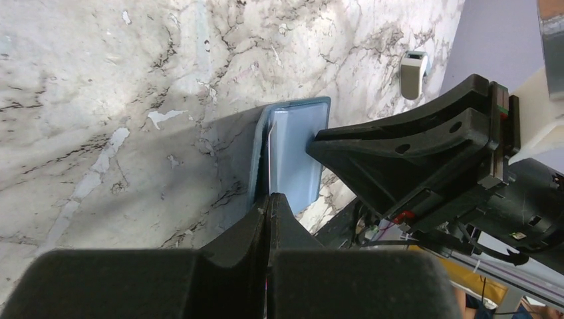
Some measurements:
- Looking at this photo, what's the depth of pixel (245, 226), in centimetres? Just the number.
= 9.7
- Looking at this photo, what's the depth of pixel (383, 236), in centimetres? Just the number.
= 51.3
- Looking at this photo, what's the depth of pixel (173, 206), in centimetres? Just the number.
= 16.4
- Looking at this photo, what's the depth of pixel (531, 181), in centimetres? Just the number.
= 16.8
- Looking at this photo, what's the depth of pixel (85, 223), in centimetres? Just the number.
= 12.9
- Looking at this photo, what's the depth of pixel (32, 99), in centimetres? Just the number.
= 10.1
